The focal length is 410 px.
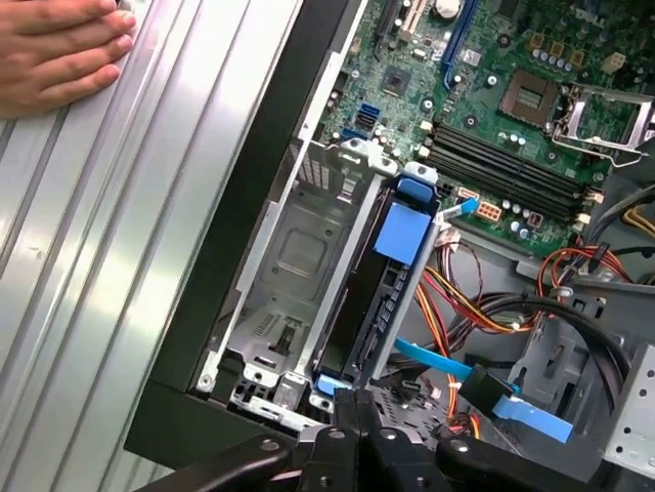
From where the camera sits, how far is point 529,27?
344 millimetres

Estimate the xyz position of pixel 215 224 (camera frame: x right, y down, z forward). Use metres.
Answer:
(-0.051, -0.012, 0.186)

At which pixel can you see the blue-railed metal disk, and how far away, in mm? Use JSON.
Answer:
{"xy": [384, 297], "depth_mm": 207}

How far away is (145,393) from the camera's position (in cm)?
18.5

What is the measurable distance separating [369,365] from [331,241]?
0.162 metres

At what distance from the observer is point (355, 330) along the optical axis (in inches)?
8.14

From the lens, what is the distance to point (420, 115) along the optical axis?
1.133 feet

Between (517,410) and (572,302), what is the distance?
22.9cm

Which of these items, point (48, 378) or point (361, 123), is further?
point (48, 378)

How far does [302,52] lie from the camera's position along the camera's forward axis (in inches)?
7.32

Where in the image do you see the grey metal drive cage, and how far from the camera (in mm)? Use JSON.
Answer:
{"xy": [298, 257], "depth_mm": 359}

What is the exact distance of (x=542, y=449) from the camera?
29.2cm

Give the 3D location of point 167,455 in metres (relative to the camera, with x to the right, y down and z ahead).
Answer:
(-0.074, 0.095, 0.186)

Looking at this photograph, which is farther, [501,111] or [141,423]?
[501,111]

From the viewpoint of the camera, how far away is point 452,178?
345 millimetres

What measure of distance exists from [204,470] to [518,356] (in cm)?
33.5

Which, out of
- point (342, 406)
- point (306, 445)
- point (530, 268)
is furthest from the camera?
point (530, 268)

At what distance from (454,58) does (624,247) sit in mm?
225

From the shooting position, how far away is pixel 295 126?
7.36 inches
